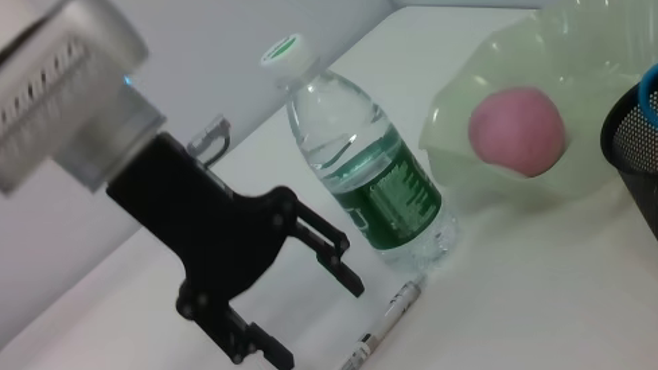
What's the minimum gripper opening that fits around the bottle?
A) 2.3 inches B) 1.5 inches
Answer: A
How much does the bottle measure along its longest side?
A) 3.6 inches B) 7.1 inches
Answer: B
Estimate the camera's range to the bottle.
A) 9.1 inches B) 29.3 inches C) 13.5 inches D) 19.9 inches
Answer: D
